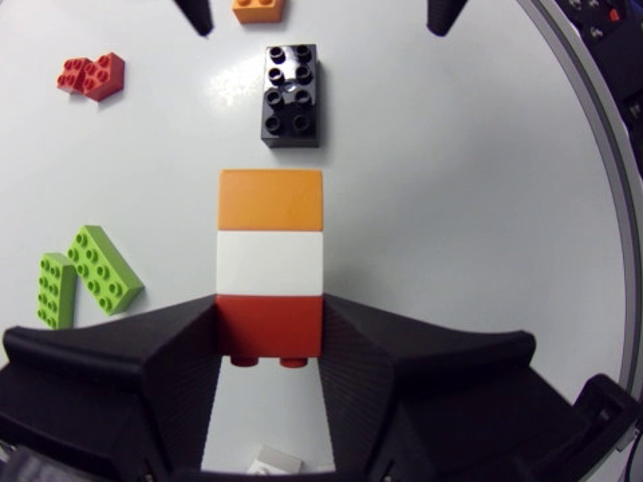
the depth at the black brick at (291, 91)?
157 mm
What's the straight distance from the black brick at (291, 91) over to the red brick at (91, 74)?
175 mm
Work out how far pixel (110, 272) is from the camera's viewpoint.
168 mm
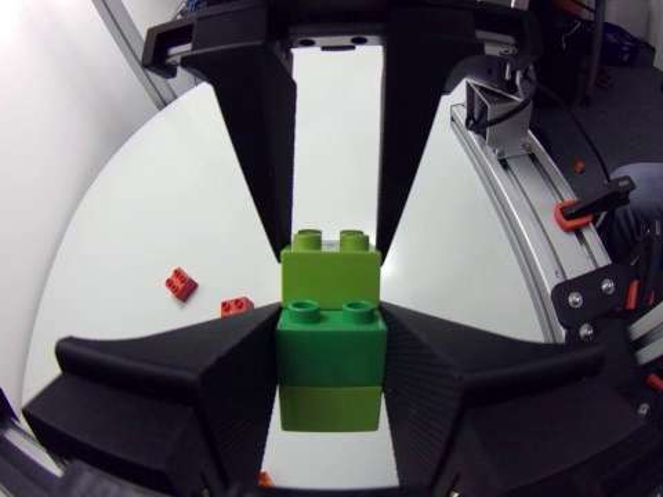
the depth at pixel (97, 160)?
731 mm
What's the straight distance from pixel (94, 133) over to the dark green brick at (332, 332)?
1031 mm
Work out how far pixel (587, 115) is from the camera's viewpoint.
1195 mm
